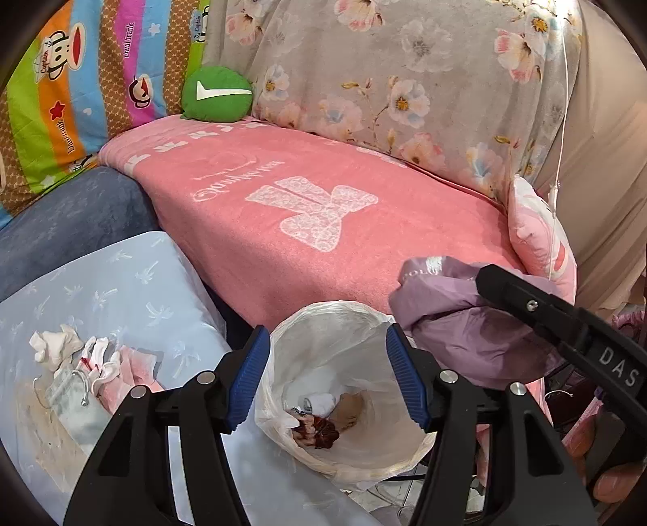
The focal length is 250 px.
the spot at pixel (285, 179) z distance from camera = 57cm
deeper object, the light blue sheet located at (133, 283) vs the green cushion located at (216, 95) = The green cushion
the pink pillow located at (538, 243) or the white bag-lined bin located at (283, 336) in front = The white bag-lined bin
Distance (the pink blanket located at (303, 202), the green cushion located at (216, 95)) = 85cm
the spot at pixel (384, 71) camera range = 66cm
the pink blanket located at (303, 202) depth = 50cm
